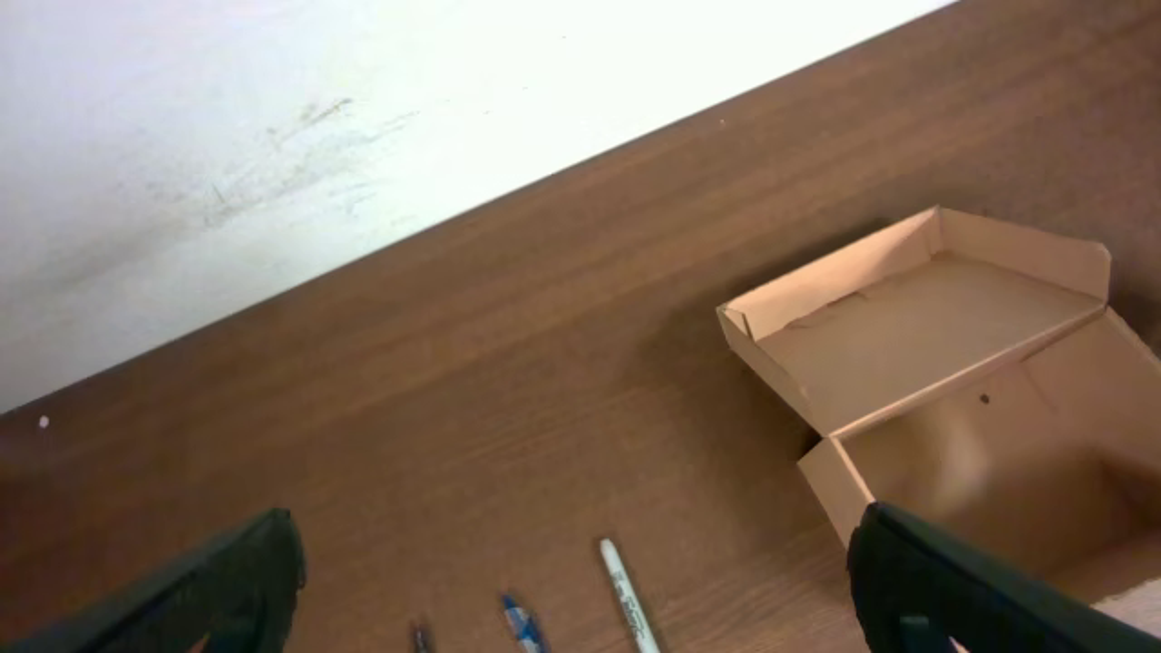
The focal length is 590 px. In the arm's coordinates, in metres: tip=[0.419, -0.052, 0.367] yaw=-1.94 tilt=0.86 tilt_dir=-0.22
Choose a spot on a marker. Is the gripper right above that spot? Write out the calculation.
Marker: pixel (630, 606)
Where the gripper would land: (663, 565)
Gap right in the picture: about -0.026 m
Gap up in the picture: about -0.028 m
Picture right, in the arm's axes = (cos(yaw), sin(yaw)) = (cos(-1.94), sin(-1.94)) = (-0.361, -0.933)
Picture up, in the arm's axes = (-sin(yaw), cos(yaw)) = (0.933, -0.361)
Move = gap right * picture right + gap up * picture up = -0.026 * (-0.361, -0.933) + (-0.028) * (0.933, -0.361) = (-0.017, 0.034) m
New position = tip + move = (0.419, -0.052) + (-0.017, 0.034) = (0.402, -0.018) m
Distance to move = sqrt((-0.017)^2 + 0.034^2) = 0.038 m
Lined up (within 0.02 m)? 0.038 >= 0.02, so no
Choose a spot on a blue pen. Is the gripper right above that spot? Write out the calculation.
Blue pen: pixel (517, 619)
Where the gripper would land: (663, 565)
Gap right in the picture: about -0.109 m
Gap up in the picture: about -0.038 m
Picture right, in the arm's axes = (cos(yaw), sin(yaw)) = (cos(-1.94), sin(-1.94)) = (-0.361, -0.933)
Picture up, in the arm's axes = (-sin(yaw), cos(yaw)) = (0.933, -0.361)
Move = gap right * picture right + gap up * picture up = -0.109 * (-0.361, -0.933) + (-0.038) * (0.933, -0.361) = (0.004, 0.115) m
New position = tip + move = (0.419, -0.052) + (0.004, 0.115) = (0.423, 0.063) m
Distance to move = sqrt(0.004^2 + 0.115^2) = 0.115 m
Lined up (within 0.02 m)? 0.115 >= 0.02, so no
